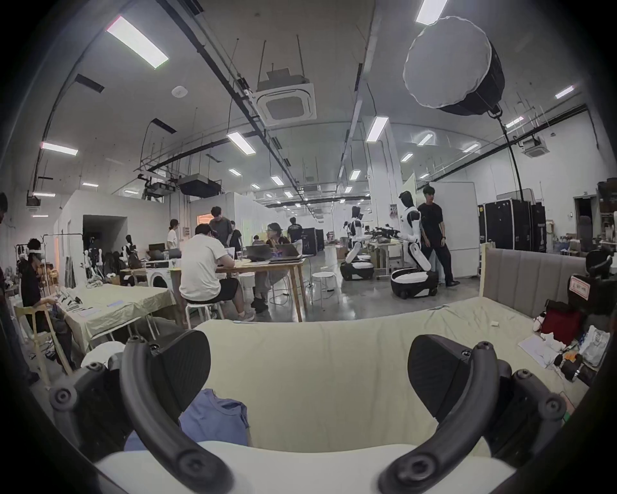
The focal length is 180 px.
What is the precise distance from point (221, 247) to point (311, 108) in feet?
9.007

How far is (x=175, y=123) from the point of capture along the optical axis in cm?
388.7

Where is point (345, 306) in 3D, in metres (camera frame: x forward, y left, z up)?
(2.415, -0.506, -0.819)

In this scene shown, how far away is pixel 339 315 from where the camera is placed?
2.161 meters

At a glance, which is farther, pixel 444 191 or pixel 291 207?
pixel 291 207

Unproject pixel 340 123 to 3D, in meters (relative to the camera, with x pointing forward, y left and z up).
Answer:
(5.494, -1.106, 4.392)

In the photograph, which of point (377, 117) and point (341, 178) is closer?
point (377, 117)

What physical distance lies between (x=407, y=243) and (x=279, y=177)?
19.528 ft

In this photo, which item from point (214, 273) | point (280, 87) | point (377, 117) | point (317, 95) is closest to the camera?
point (214, 273)

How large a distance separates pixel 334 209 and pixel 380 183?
2843 mm

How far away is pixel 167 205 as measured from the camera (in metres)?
5.921

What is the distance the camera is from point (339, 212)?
7.994m

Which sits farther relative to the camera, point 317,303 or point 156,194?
point 156,194

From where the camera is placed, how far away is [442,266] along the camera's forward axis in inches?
103.30

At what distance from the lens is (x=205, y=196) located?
6498mm

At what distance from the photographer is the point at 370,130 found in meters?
3.595

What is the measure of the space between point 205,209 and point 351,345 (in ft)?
25.109

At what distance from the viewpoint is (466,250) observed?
2467 mm

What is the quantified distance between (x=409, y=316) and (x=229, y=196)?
23.499ft

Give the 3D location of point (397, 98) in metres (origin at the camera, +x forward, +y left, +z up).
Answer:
(3.804, -2.629, 4.429)

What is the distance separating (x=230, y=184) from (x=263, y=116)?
5601 mm

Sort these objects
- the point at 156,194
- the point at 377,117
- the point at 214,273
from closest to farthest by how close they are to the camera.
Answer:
the point at 214,273, the point at 377,117, the point at 156,194

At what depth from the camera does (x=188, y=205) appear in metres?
6.508
